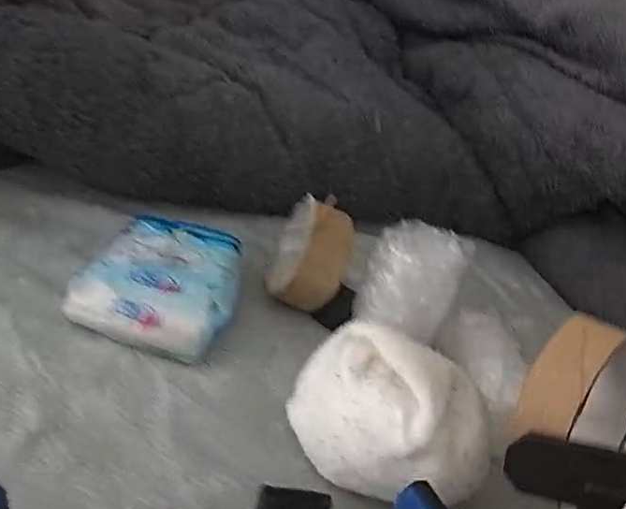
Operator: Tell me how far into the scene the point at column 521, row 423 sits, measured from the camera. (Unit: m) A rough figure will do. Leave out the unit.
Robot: 0.15
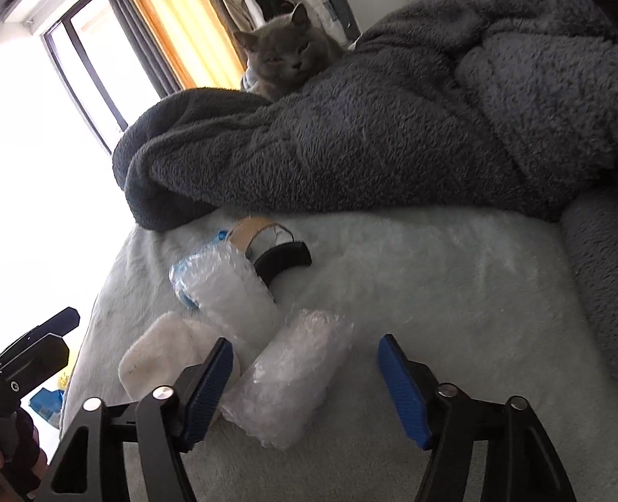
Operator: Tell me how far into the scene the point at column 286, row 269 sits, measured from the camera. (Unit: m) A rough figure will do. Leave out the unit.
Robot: 0.19
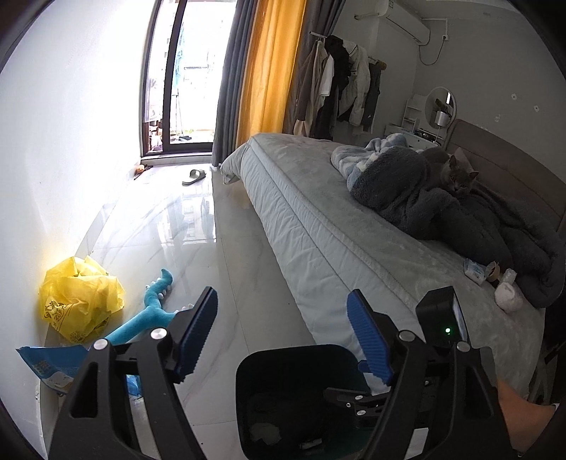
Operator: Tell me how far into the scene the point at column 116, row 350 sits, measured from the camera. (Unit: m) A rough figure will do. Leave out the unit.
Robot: 0.06
